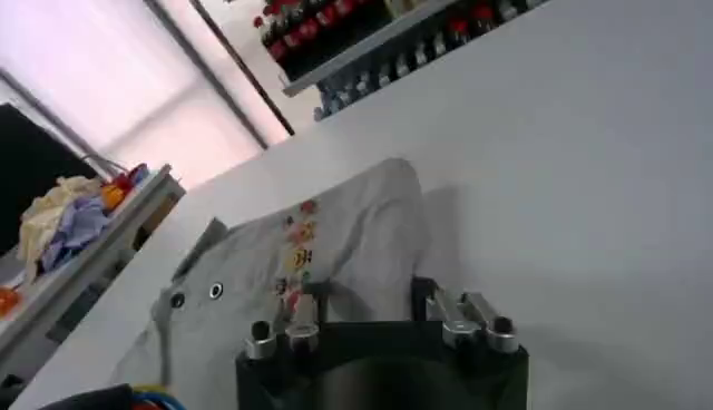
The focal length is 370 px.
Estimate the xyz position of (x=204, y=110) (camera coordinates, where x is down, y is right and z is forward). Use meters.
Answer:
(-0.609, -0.940, 2.209)

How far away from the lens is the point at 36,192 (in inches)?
47.03

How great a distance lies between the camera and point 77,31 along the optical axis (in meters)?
2.01

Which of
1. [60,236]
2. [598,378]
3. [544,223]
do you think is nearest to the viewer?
[598,378]

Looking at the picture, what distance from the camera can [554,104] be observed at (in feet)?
0.93

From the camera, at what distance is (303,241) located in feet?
0.96

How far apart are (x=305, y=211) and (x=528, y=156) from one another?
17.9cm

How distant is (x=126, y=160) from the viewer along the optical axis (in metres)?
2.58

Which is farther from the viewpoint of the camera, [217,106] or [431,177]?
[217,106]

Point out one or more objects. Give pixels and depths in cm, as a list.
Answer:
- shirt (335, 241): 27.2 cm

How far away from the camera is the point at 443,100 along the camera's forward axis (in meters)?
0.40

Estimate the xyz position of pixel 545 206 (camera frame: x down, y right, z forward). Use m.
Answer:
(-0.003, 0.109, 0.217)

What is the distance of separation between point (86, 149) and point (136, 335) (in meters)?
2.80

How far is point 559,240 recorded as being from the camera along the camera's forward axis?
0.20 metres

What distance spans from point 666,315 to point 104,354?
49.5 cm

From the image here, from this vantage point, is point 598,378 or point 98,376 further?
point 98,376

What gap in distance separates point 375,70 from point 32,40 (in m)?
2.08

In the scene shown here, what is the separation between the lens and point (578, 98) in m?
0.27
